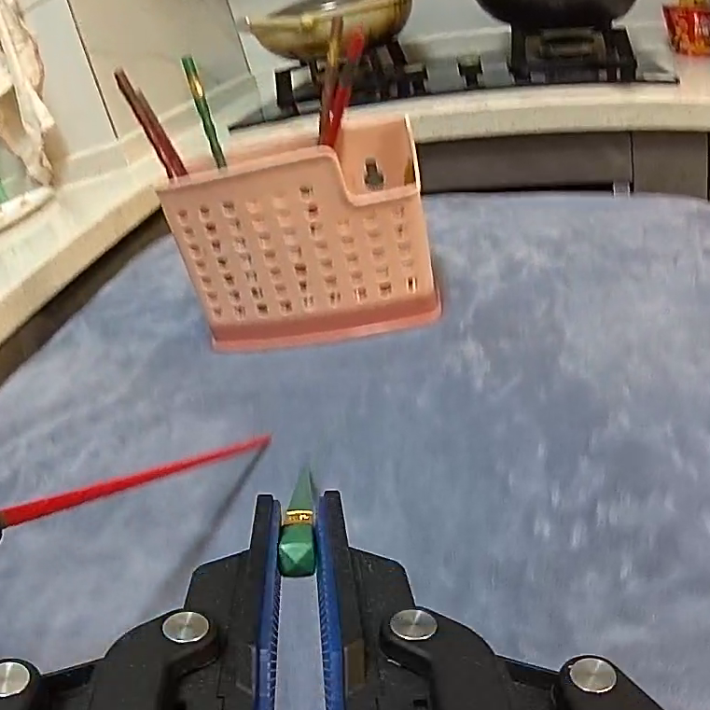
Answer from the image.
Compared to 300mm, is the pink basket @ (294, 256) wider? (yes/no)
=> No.
